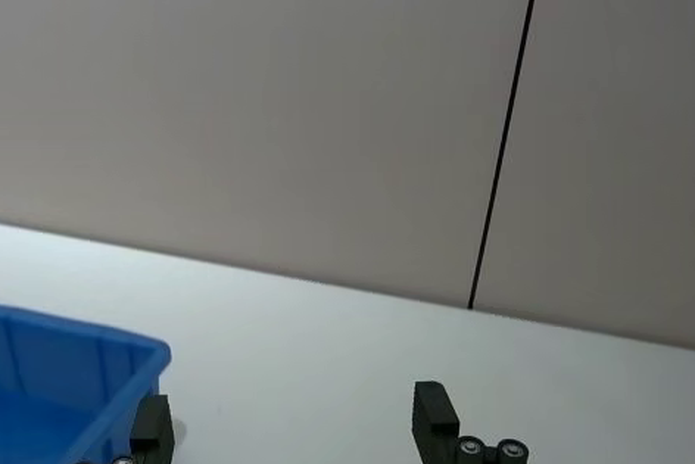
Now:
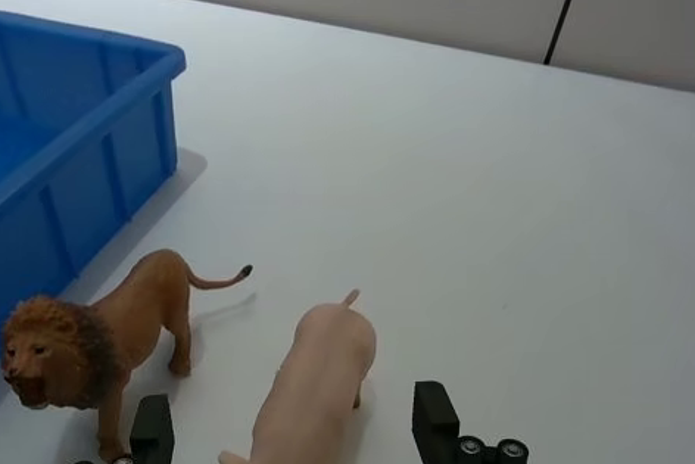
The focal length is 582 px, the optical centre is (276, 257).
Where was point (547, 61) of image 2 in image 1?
[470, 304]
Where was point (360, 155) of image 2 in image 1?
[319, 414]
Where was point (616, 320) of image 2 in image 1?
out of view
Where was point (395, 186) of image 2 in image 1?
[351, 446]
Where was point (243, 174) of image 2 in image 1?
[219, 441]
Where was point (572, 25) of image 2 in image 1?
[486, 279]
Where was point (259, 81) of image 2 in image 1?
[229, 339]
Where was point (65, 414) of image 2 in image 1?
out of view
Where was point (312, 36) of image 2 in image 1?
[272, 289]
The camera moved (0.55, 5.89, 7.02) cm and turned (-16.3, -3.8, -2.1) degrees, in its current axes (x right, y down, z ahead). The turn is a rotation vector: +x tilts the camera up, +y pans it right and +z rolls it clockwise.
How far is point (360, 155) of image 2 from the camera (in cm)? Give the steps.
Same point in image 1: (319, 414)
Lens distortion: small
Without the rotation = (319, 414) rotated by (16.3, 3.8, 2.1) degrees = (353, 247)
Parallax in y = 247 - 155 = 92 px
Pixels from centre = 247 - 257 = -10 px
Depth = (focal length * move down - pixels from centre * move ahead) / parallax = (582 * 5.89 - (-10) * 7.02) / 92 = (3427.98 - (-70.2)) / 92 = 3498.18 / 92 = 38.0 cm
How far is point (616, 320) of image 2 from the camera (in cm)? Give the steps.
Same point in image 1: out of view, so can't triangulate
Depth by eye: about 27.4 cm
